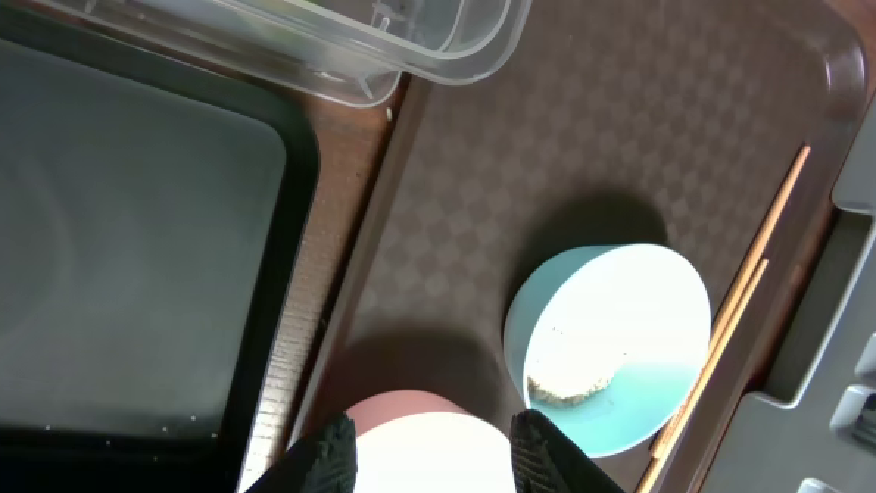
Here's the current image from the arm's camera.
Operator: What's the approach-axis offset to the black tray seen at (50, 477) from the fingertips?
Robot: 7 cm
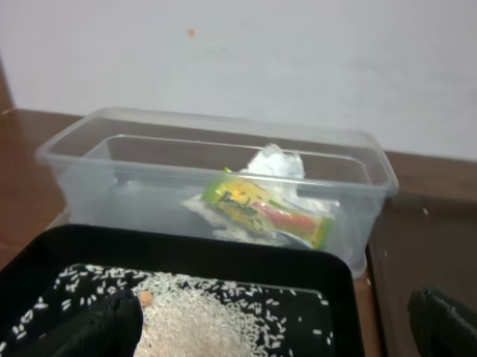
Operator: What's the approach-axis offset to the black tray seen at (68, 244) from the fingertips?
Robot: 18 cm
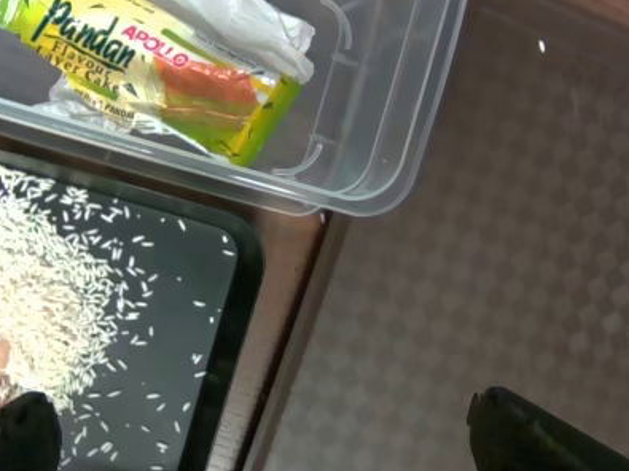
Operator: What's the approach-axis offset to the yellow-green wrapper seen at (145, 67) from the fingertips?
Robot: 19 cm
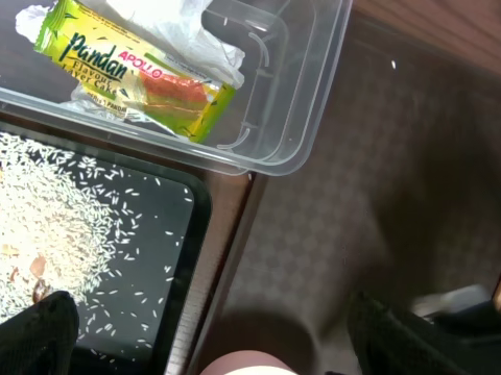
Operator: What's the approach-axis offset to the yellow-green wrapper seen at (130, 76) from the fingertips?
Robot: 19 cm
